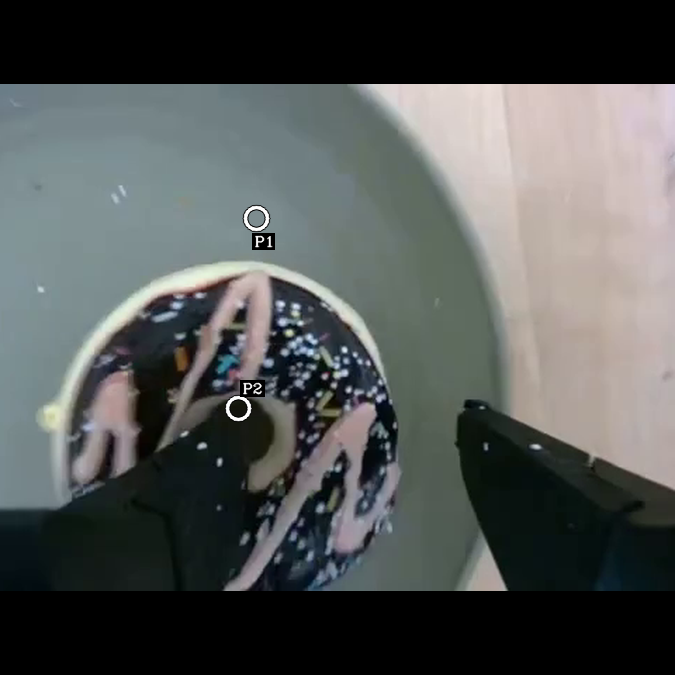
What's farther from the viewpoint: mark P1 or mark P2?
mark P1

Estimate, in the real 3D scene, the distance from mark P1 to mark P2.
2.3 inches

